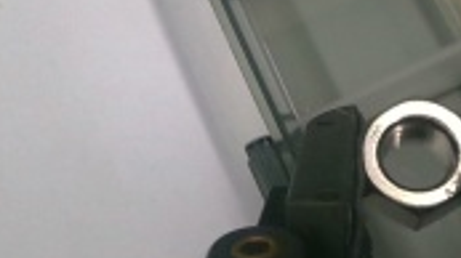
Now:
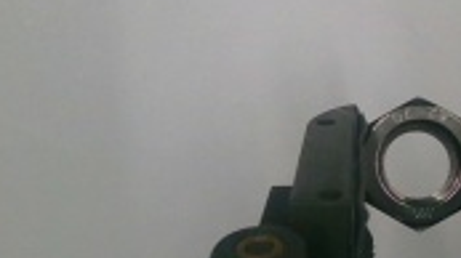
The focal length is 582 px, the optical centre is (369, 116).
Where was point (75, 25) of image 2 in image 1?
out of view
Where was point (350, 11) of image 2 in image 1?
out of view
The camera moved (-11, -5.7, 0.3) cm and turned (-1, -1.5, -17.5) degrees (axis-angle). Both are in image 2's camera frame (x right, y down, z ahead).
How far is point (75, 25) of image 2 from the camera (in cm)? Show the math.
Same point in image 1: out of view, so can't triangulate
Estimated depth ≈ 15.2 cm
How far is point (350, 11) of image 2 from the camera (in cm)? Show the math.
Same point in image 1: out of view, so can't triangulate
Estimated depth ≈ 15.7 cm
